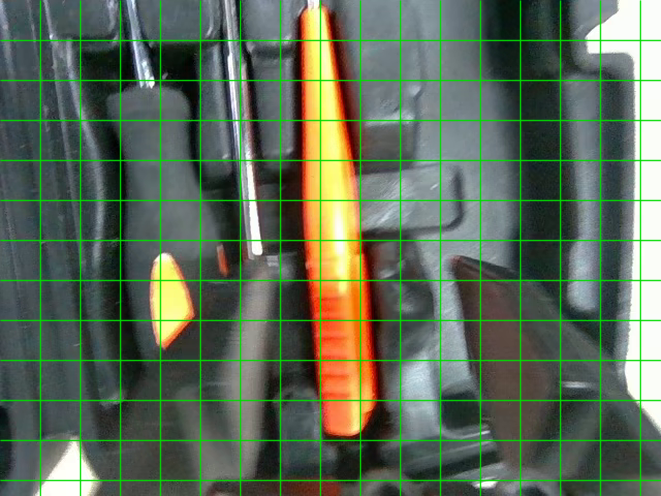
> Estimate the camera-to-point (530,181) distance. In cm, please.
About 11.8 cm.
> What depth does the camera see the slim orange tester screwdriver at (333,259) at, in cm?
Looks like 10.0 cm.
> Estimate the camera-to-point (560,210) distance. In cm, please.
Approximately 11.2 cm.
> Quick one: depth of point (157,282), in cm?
Its depth is about 9.4 cm.
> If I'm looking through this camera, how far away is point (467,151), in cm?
Looks like 11.9 cm.
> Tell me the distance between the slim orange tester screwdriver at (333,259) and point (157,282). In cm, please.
~4.1 cm
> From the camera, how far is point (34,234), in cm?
Around 8.5 cm.
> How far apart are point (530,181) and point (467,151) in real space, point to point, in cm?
Just about 2.0 cm.
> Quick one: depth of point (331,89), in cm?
Estimated at 9.9 cm.
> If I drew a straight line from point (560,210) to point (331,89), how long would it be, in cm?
Around 7.0 cm.
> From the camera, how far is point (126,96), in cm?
About 9.0 cm from the camera.
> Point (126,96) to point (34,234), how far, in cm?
approx 3.5 cm
